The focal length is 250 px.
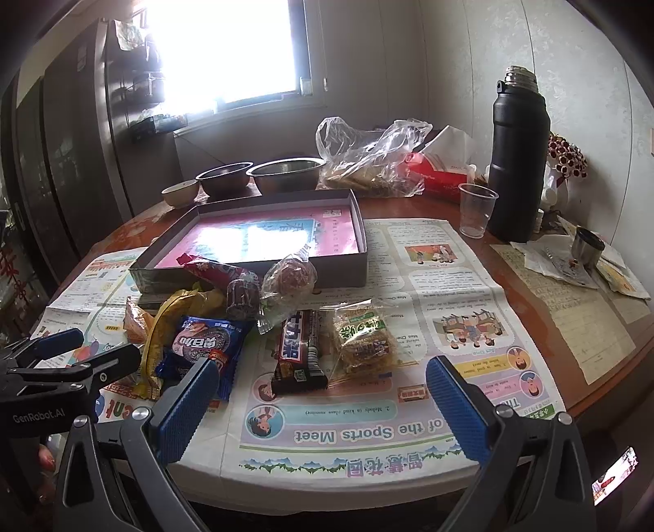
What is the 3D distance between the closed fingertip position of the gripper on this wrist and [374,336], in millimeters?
58

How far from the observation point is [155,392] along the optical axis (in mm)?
158

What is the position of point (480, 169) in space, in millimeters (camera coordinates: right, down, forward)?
(697, -521, 872)

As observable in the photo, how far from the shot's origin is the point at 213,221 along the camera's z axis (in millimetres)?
422

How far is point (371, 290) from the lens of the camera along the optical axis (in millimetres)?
257

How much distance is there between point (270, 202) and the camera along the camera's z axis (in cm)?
43.2

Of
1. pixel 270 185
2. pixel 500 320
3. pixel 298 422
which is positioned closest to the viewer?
pixel 298 422

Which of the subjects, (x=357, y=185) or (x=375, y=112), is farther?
(x=375, y=112)

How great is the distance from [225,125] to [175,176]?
0.414 m

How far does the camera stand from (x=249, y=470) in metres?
0.123

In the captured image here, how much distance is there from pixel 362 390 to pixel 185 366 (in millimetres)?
137

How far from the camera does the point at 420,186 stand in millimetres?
455

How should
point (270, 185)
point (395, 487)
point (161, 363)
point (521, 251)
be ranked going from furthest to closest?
point (270, 185)
point (521, 251)
point (161, 363)
point (395, 487)

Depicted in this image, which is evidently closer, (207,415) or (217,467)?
(217,467)

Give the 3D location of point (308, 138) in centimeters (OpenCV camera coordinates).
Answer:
(-9.0, -84.7, 126.0)

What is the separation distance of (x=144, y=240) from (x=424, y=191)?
622 millimetres

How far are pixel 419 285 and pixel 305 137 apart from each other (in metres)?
1.330

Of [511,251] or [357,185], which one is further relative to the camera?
[357,185]

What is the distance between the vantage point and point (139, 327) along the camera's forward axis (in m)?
0.199

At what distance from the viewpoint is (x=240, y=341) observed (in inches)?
7.56

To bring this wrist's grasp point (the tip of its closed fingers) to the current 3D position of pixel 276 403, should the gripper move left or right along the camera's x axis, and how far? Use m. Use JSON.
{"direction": "left", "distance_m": 0.036}

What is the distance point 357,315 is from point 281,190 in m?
0.366

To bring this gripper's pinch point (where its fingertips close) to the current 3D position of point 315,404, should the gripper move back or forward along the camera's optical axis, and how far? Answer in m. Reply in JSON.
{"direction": "forward", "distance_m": 0.035}

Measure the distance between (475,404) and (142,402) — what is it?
233 millimetres

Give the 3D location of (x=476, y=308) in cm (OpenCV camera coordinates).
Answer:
(15.6, 2.2, 22.4)

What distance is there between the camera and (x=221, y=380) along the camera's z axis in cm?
16.7

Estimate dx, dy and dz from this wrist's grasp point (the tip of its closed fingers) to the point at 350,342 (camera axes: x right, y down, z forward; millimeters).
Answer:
(17, 3, 46)
